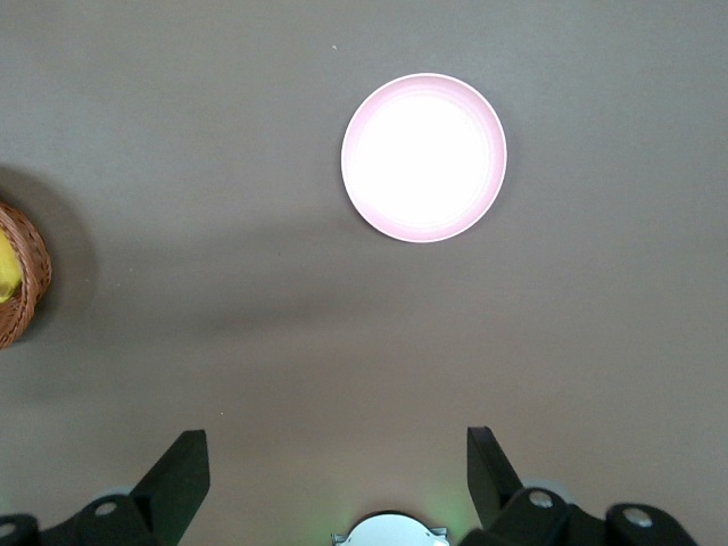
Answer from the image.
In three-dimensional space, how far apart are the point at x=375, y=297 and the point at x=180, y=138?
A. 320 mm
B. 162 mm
A. 320 mm
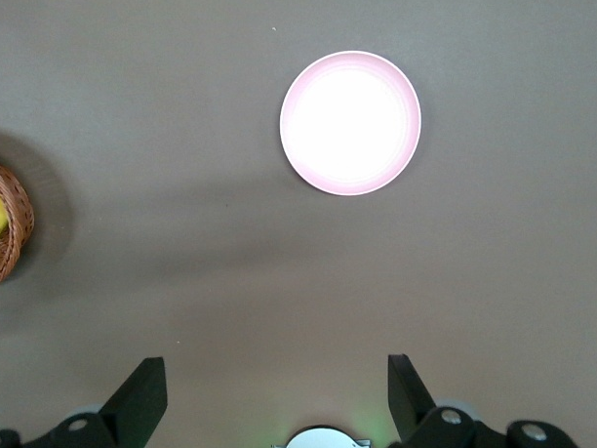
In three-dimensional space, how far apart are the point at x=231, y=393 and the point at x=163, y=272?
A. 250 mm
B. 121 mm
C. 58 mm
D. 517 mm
A. 250 mm
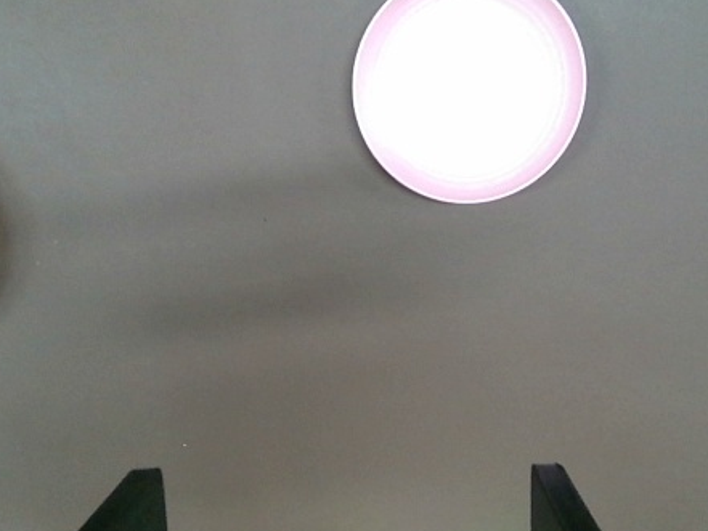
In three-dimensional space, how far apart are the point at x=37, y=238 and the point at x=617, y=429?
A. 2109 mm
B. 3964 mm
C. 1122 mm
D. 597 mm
D. 597 mm
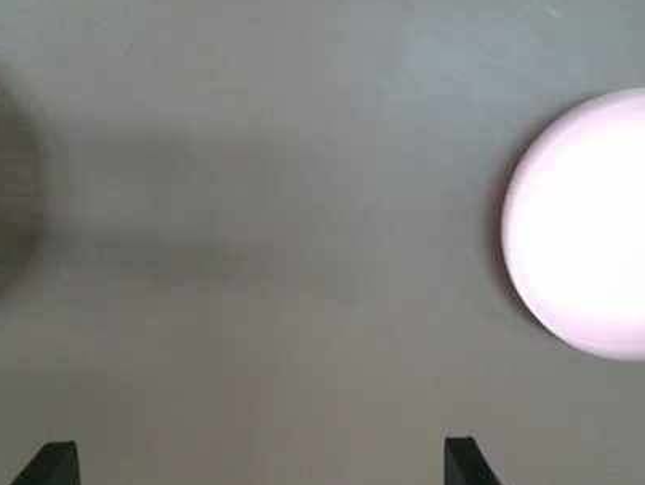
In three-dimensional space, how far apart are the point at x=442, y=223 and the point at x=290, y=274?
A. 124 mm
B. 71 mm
A. 124 mm
